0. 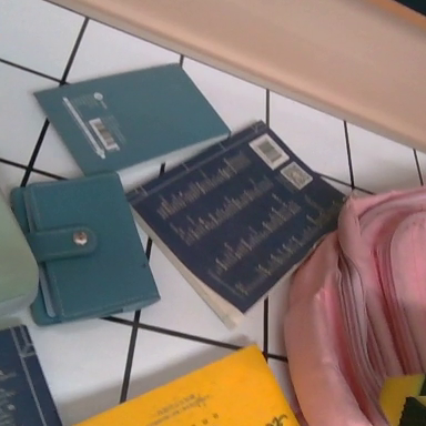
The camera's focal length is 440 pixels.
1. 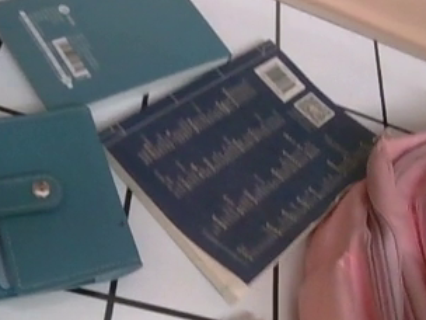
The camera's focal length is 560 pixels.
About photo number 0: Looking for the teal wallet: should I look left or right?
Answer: left
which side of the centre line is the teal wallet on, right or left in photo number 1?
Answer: left
